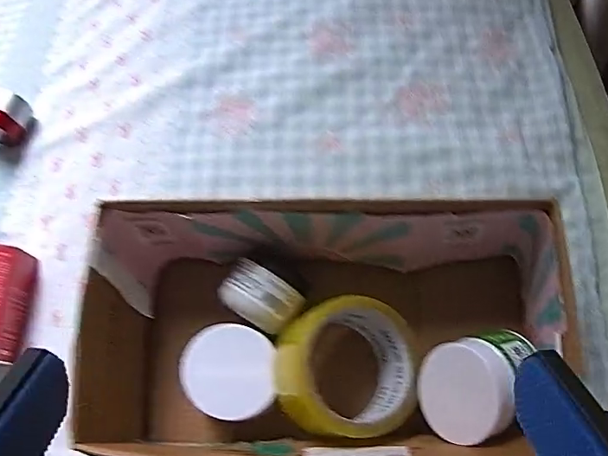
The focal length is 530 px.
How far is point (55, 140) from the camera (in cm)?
52.1
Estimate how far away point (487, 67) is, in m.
0.428
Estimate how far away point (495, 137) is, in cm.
40.4
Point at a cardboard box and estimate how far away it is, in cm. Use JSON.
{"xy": [115, 308], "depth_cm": 36.1}
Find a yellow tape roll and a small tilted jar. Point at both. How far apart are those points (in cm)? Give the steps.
Yellow tape roll: pixel (345, 365), depth ≈ 36.5 cm
Small tilted jar: pixel (262, 290), depth ≈ 37.3 cm
Gap in the image plane ≈ 8.0 cm
Depth gap = 37.3 - 36.5 = 0.8 cm
Total distance = sqrt(gap in the image plane^2 + depth gap^2) = sqrt(8.0^2 + 0.8^2) = 8.0 cm
